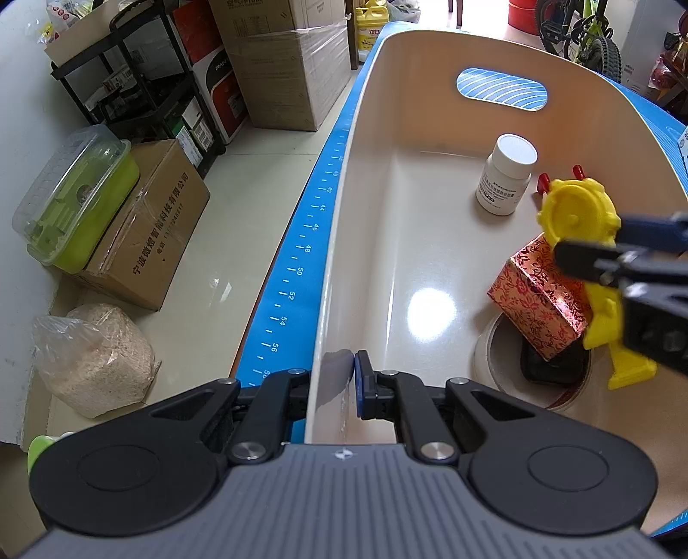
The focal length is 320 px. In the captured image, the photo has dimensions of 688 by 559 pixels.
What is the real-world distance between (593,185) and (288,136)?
3.163ft

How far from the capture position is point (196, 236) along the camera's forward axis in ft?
2.61

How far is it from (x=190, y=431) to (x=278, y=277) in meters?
0.17

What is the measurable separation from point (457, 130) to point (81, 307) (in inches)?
32.97

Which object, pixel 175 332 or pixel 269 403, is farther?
pixel 175 332

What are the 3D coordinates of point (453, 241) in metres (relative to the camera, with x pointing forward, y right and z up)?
(0.226, 0.081, 0.031)

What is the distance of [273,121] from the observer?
0.93 meters

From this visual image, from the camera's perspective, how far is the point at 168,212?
687 millimetres

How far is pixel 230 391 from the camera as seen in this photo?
84mm

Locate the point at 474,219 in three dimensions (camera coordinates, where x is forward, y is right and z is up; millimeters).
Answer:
(233, 102, 50)

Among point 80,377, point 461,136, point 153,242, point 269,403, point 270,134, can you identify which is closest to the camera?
point 269,403

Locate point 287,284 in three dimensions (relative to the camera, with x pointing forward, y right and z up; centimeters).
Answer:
(22.2, -4.0, -0.1)

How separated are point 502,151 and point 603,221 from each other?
3.94 inches

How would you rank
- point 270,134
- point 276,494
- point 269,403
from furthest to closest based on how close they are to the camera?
point 270,134, point 269,403, point 276,494

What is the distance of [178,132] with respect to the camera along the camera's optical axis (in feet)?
2.40

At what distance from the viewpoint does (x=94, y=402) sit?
0.54 meters

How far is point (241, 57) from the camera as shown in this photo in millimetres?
709

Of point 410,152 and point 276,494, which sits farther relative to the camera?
point 410,152

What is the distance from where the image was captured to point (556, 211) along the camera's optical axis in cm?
13.7

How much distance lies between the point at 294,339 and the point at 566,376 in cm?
18.2

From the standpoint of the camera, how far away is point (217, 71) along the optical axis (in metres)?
0.75

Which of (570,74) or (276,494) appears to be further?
(570,74)
